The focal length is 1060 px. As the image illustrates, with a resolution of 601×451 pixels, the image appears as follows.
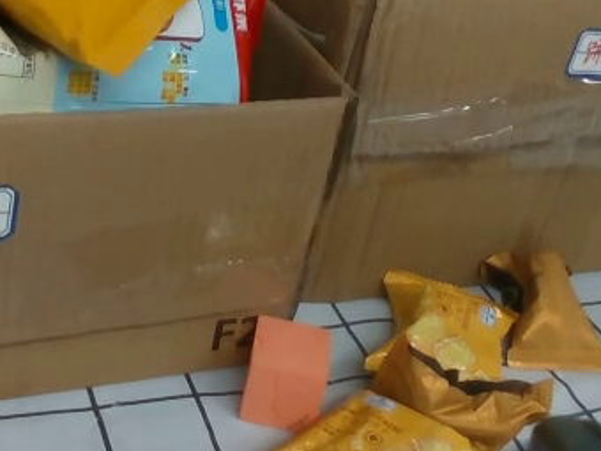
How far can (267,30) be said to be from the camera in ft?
1.72

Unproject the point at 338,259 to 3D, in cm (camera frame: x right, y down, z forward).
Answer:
(2.0, 1.8, 57.5)

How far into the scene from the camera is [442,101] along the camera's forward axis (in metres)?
0.53

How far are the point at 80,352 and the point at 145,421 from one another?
0.04 m

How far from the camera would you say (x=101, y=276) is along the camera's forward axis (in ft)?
1.51

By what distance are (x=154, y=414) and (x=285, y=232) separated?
0.348ft

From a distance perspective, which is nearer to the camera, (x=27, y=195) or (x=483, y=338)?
(x=27, y=195)

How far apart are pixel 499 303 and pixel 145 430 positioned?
232 millimetres

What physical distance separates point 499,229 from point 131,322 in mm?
233

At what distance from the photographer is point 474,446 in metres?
0.48

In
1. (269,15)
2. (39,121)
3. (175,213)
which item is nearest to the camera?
(39,121)

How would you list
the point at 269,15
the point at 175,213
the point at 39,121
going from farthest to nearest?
the point at 269,15 → the point at 175,213 → the point at 39,121

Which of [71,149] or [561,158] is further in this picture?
[561,158]

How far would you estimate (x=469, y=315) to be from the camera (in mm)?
567

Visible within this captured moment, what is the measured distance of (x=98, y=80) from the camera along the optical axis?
0.42 meters

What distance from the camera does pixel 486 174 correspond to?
0.58 metres

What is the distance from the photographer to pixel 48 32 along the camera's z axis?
38.8 centimetres

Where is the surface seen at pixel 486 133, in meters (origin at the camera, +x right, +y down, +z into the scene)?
(0.093, -0.046, 0.551)

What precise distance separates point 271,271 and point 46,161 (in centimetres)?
13.7

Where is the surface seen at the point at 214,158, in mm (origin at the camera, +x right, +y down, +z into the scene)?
(-36, -28, 446)

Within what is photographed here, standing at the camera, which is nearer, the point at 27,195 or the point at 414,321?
the point at 27,195

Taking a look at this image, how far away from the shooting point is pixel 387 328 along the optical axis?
1.927ft

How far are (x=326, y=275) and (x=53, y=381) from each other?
0.535ft
